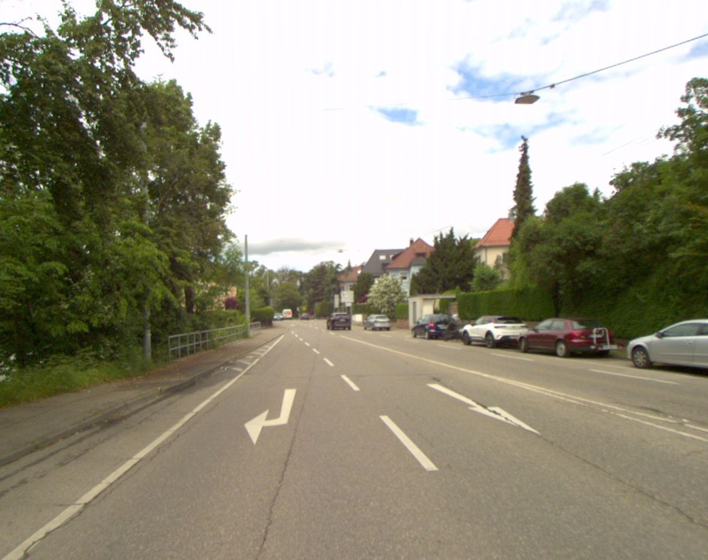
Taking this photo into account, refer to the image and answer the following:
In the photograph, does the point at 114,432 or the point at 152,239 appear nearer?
the point at 114,432

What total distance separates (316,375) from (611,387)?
23.7 feet

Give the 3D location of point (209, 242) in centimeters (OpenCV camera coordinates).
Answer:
(-636, -155, 2130)

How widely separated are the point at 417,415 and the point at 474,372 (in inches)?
251

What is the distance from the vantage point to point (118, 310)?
13626 mm

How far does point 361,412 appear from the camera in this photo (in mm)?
8474

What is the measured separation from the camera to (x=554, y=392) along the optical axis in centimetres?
1044

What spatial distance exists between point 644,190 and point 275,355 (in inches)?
634

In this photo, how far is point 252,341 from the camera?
31737 millimetres

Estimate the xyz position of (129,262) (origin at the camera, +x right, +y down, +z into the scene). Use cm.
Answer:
(-656, -49, 1397)

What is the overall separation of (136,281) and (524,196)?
85.3 ft

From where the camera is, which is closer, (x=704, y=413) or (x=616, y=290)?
(x=704, y=413)

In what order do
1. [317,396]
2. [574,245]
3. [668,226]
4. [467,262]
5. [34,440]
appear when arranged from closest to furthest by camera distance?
[34,440]
[317,396]
[668,226]
[574,245]
[467,262]

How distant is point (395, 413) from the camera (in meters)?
8.39

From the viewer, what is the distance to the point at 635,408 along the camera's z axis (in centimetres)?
894

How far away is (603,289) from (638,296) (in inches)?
78.0

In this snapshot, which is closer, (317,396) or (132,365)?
(317,396)

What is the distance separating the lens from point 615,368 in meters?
15.0

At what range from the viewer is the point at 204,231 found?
1869 centimetres

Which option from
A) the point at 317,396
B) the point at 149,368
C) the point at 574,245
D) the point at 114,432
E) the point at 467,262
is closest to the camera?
the point at 114,432

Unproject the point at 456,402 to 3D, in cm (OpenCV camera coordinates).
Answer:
(184, 231, 932)

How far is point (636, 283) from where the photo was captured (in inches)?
790

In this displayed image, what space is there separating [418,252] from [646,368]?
60827mm
